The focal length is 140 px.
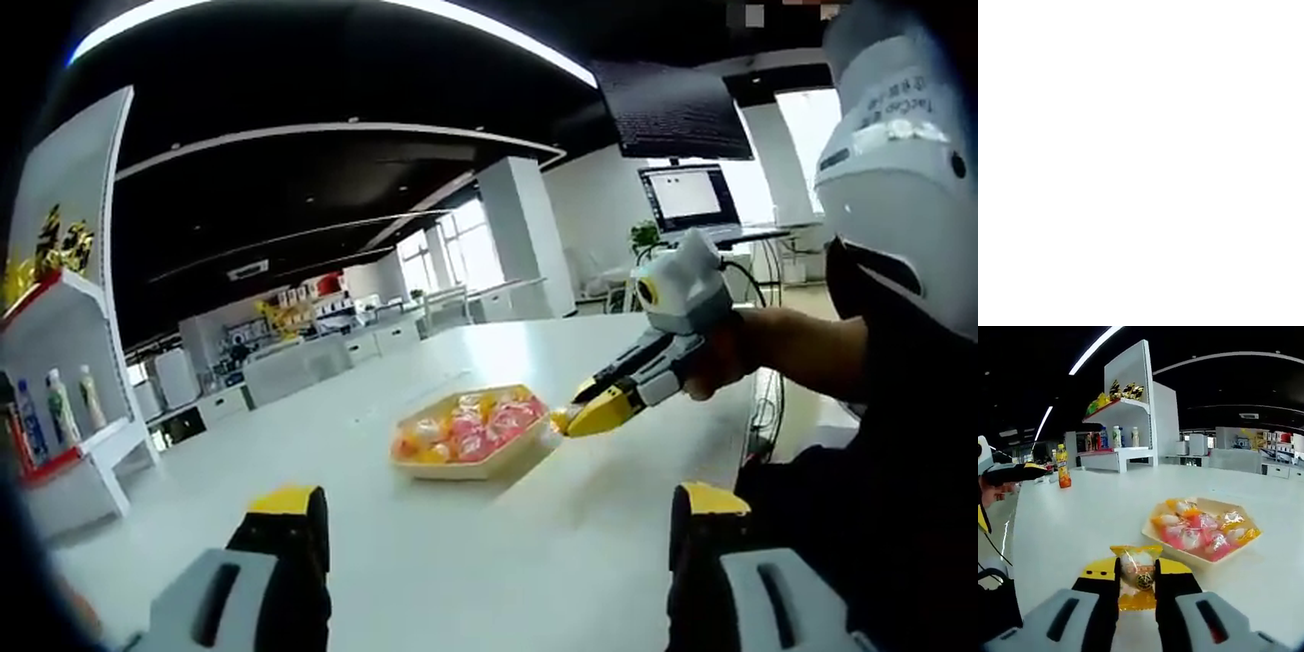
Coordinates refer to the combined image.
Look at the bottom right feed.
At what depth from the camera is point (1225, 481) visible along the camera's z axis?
0.61m

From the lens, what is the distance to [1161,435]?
2.92 m

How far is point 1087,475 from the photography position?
97.6 centimetres

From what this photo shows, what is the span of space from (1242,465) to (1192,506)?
0.93m

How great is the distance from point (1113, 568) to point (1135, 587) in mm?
23

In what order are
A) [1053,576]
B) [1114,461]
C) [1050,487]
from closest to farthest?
[1053,576] < [1050,487] < [1114,461]

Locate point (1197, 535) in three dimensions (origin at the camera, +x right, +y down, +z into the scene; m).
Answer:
(0.075, 0.062, 0.174)

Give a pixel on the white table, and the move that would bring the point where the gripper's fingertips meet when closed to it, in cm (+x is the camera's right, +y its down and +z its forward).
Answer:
(1084, 509), offset (-17.0, 0.4, 25.7)

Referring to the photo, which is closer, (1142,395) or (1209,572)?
(1209,572)

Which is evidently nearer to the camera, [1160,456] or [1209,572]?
[1209,572]

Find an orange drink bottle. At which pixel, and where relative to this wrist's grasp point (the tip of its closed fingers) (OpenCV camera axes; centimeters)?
[1063, 467], offset (-39.0, -16.1, 49.7)

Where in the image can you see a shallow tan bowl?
(1153, 533)

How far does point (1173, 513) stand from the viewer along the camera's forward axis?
26.6 centimetres

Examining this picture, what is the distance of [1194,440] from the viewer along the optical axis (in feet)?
7.60

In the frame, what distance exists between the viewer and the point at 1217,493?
1.472 ft

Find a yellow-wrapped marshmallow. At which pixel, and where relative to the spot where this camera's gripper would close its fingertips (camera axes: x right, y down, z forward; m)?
(1136, 569), offset (-0.011, 0.003, -0.036)

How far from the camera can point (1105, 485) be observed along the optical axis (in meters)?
0.64

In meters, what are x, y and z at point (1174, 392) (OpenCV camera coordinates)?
(0.918, -2.579, 3.141)

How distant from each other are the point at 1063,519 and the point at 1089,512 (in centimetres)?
7.7

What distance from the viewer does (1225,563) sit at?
160mm

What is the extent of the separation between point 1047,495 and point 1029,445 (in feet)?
24.36
